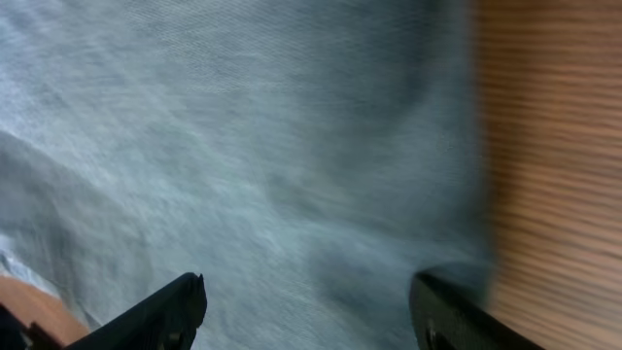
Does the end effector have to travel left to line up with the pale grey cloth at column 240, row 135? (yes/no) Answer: Yes.
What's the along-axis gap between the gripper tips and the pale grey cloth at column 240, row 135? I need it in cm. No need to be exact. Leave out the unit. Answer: 4
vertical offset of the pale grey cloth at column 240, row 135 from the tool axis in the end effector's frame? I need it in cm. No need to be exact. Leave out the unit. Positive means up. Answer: 4
